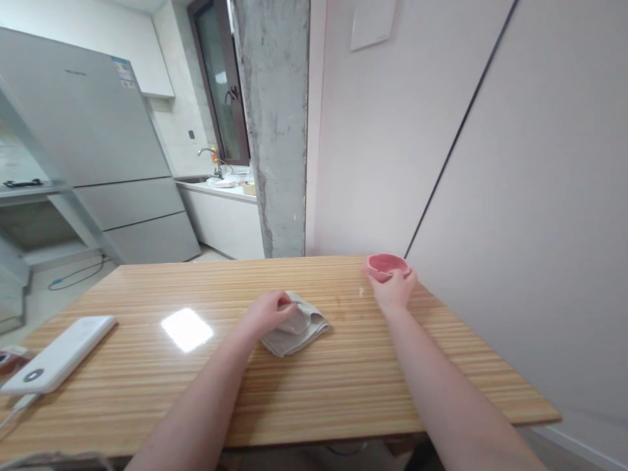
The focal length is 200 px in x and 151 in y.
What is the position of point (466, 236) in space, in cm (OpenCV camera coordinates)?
(40.3, 0.2, 59.9)

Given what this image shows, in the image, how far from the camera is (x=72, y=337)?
325 mm

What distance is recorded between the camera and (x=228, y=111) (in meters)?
1.68

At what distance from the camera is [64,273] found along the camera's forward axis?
151.2 cm

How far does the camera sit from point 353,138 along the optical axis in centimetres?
61.6

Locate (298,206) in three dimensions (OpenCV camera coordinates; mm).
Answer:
(-60, -143, 748)

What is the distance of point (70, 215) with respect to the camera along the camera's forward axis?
1.37 m

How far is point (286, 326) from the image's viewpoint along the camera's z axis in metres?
0.38

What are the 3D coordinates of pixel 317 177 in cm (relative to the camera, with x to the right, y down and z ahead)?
(0.7, -26.7, 70.8)

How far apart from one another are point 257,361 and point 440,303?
1.425ft

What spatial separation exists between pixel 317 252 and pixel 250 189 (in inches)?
22.56

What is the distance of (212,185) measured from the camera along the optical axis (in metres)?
1.25

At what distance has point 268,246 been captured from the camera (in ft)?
3.30

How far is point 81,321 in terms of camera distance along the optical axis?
367 mm

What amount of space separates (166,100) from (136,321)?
253.2 centimetres

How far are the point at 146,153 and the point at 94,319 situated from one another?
129.1 centimetres
